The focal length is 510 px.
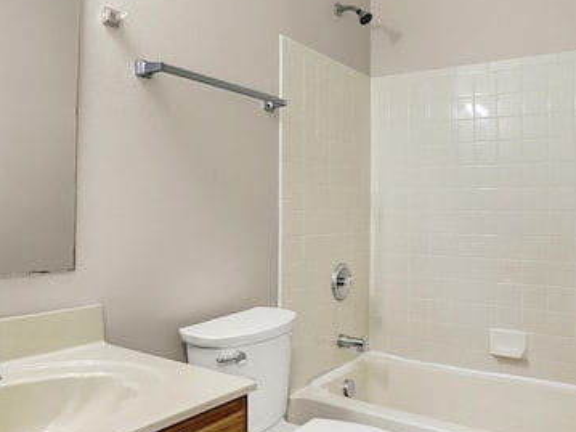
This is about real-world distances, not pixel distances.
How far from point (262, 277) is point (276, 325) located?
0.33m

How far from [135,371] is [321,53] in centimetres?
164

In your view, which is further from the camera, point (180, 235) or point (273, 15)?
point (273, 15)

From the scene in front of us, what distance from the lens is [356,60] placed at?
2.59 metres

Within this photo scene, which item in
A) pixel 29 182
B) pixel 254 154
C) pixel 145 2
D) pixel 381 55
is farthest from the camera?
pixel 381 55

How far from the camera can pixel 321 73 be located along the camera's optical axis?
230cm

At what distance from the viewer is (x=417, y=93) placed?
101 inches

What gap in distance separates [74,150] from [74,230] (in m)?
0.20

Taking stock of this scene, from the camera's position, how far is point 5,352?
3.87 ft

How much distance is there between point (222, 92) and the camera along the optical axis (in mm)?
1777

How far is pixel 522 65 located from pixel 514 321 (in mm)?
1169

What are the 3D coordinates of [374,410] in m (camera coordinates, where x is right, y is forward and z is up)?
(0.33, 1.96, -0.75)

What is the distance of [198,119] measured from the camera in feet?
5.54

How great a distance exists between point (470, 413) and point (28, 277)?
1959mm

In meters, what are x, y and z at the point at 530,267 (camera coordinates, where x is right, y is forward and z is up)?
(1.10, 2.28, -0.23)

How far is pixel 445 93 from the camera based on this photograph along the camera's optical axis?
250cm

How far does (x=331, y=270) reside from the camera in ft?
7.78

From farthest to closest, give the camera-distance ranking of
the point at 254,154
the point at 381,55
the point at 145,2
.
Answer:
the point at 381,55, the point at 254,154, the point at 145,2

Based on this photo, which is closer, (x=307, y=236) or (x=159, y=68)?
(x=159, y=68)

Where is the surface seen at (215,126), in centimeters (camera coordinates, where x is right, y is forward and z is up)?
(-24, 175, 30)

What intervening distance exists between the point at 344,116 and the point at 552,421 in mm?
1629

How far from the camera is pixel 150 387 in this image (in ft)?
3.51

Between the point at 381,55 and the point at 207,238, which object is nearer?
the point at 207,238
